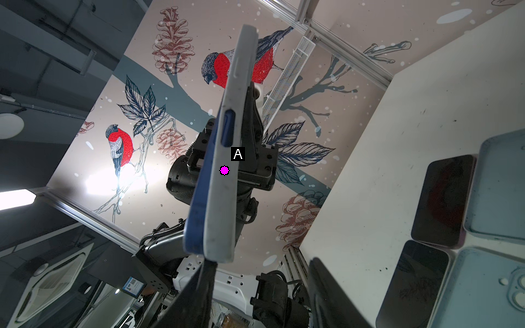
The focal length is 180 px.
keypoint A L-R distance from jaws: left: 1.6 cm
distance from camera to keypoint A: 8.7 cm
